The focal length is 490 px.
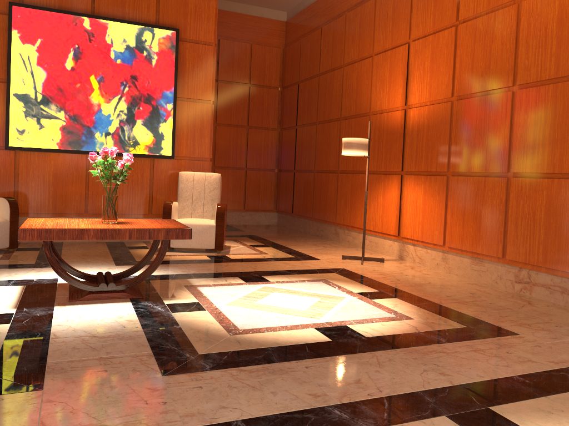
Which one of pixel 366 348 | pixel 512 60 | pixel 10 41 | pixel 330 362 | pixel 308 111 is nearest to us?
pixel 330 362

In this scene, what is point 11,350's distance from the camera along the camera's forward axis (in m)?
2.54

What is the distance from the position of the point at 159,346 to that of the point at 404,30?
4905mm

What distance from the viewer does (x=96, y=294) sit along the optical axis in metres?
3.57

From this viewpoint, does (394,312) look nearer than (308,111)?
Yes

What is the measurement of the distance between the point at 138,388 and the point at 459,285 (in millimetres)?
3421

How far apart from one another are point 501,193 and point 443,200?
2.60 ft

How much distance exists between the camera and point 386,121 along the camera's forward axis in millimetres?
6357

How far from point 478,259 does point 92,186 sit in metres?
4.67

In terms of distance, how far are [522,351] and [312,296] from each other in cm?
161

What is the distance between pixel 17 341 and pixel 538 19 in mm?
4636

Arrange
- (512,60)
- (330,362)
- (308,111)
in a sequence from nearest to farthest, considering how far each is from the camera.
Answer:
1. (330,362)
2. (512,60)
3. (308,111)

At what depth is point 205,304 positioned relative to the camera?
360 cm

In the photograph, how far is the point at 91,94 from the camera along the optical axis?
20.3 feet

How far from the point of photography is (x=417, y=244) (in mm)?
5793

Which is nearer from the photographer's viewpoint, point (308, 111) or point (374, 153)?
point (374, 153)

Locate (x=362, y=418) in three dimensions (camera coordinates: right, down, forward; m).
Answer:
(0.31, 0.91, 1.98)

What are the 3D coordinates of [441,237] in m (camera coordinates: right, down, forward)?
(1.70, 0.48, 5.35)

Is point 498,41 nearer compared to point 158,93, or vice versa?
point 498,41

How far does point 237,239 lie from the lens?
7.22m

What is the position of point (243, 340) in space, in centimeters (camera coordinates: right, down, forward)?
(-24, 85, 284)

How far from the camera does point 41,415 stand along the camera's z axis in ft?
6.19

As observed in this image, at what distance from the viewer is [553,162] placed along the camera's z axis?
13.5 ft
